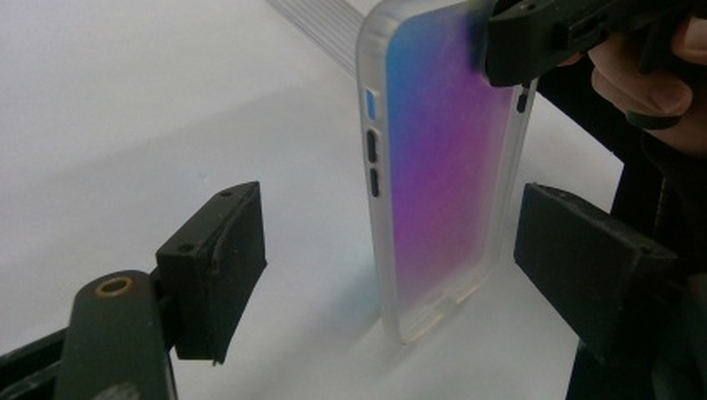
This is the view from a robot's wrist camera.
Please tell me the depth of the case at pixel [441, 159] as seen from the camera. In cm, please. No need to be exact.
12
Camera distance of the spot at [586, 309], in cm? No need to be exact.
8
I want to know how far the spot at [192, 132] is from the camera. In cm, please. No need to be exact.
22
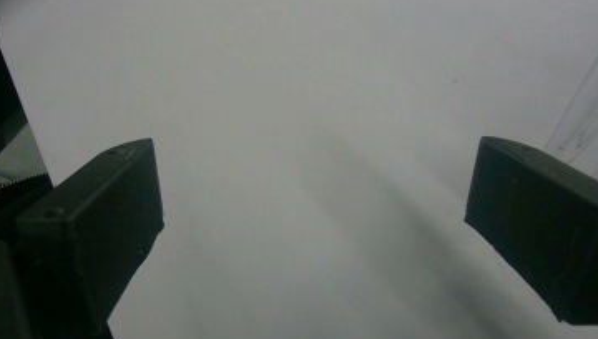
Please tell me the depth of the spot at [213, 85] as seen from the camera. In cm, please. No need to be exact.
20
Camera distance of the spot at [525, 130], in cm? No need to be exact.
14
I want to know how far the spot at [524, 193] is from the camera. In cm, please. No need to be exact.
8
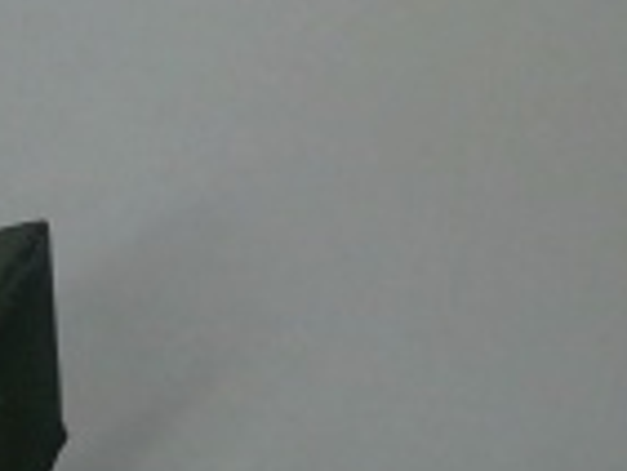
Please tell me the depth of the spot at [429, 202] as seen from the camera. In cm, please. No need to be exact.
21
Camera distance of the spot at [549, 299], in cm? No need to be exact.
21
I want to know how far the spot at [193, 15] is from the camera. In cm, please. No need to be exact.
21
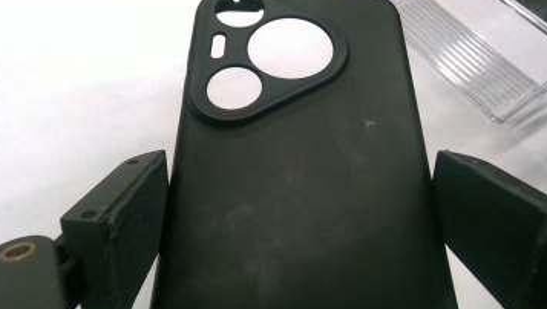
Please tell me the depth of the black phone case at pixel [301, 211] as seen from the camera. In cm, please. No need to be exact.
9
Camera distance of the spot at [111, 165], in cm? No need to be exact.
18
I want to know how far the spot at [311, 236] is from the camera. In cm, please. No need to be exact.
9
